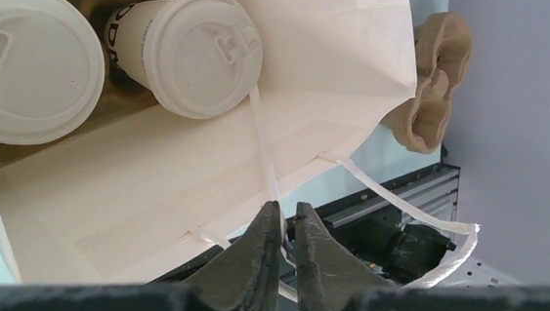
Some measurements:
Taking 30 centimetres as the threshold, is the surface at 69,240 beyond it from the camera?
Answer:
no
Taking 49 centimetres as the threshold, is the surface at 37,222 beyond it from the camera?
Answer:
no
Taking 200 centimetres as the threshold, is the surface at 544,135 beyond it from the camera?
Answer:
no
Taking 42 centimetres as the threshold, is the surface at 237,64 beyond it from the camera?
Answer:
no
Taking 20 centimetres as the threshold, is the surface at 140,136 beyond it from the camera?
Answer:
yes
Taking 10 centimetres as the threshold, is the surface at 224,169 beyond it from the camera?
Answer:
yes
